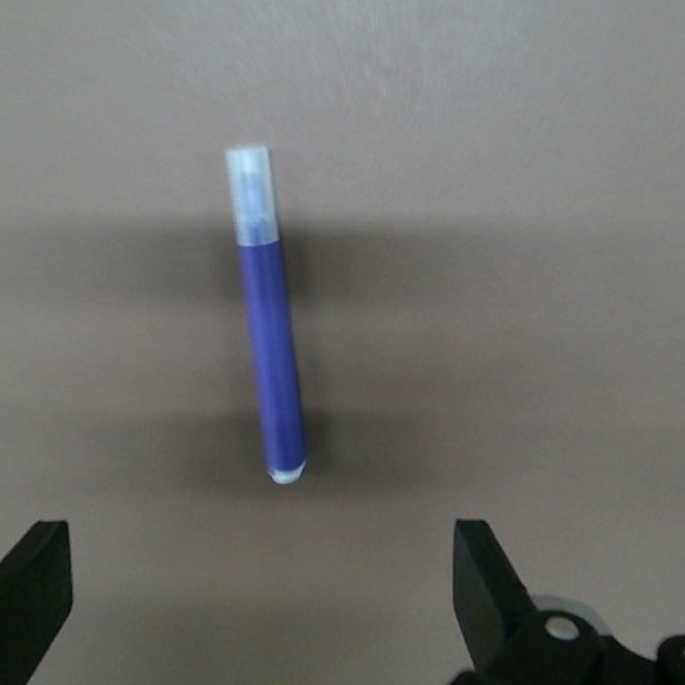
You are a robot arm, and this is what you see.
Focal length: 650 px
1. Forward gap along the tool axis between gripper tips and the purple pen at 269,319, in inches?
Approximately 3.3 inches
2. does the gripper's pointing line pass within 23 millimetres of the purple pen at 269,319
No
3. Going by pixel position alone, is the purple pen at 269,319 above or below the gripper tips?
Above
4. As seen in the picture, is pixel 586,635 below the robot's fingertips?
Yes
